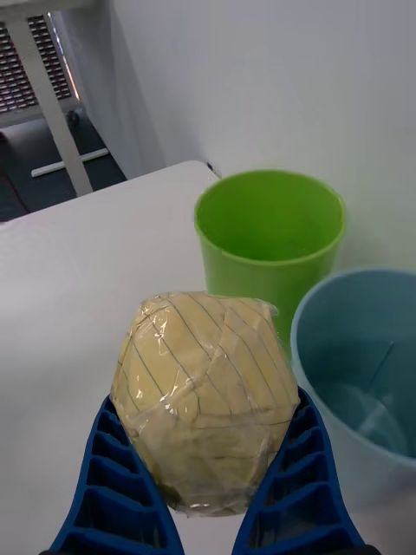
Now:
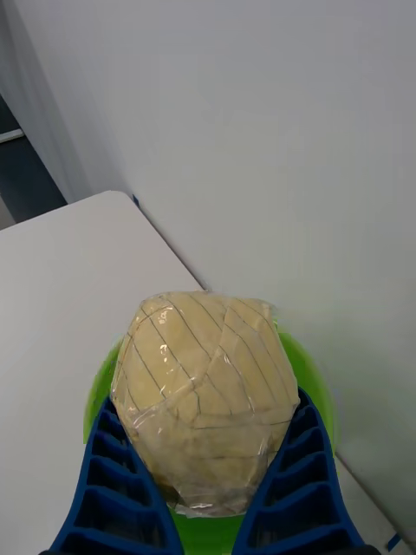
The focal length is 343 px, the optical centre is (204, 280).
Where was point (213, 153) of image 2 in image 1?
[273, 96]
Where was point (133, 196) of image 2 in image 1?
[207, 163]
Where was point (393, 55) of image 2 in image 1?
out of view
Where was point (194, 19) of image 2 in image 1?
[262, 1]
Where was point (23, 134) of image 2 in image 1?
[108, 152]
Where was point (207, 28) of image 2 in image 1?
[270, 4]
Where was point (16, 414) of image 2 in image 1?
[124, 294]
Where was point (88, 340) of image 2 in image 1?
[175, 253]
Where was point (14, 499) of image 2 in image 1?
[125, 340]
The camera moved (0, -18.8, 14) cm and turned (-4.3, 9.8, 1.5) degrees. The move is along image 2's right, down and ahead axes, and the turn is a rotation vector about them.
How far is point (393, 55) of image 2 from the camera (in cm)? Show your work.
In image 1: out of view, so can't triangulate
Depth ≈ 17.9 cm
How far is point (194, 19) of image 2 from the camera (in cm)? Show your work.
In image 1: (262, 1)
Lens distortion: too large to triangulate
Depth ≈ 30.1 cm
